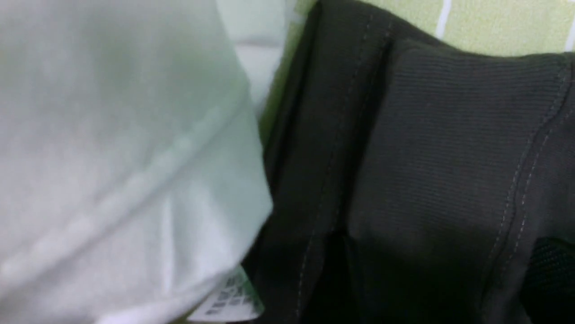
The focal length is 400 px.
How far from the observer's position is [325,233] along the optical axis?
12.7 cm

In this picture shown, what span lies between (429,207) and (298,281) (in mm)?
46

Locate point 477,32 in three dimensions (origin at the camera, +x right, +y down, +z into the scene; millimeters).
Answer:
(60, -43, 131)

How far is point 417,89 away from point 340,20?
1.28 inches

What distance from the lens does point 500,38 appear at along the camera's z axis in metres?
0.132

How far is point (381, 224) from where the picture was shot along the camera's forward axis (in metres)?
0.130

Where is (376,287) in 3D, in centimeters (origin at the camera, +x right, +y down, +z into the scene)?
(2.8, 3.8, 13.0)

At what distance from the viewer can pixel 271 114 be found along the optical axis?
0.418 feet

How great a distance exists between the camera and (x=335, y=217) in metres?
0.130

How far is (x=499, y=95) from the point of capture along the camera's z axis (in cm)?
12.4

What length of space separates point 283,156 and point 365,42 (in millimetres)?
44

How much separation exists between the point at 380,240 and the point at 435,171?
0.028m

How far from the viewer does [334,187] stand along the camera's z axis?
129 millimetres

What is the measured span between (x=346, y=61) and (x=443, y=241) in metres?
0.063

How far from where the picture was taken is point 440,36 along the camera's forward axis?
13.2 centimetres

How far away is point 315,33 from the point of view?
0.421 feet

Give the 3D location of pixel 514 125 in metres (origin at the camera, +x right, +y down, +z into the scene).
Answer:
(0.067, -0.012, 0.122)
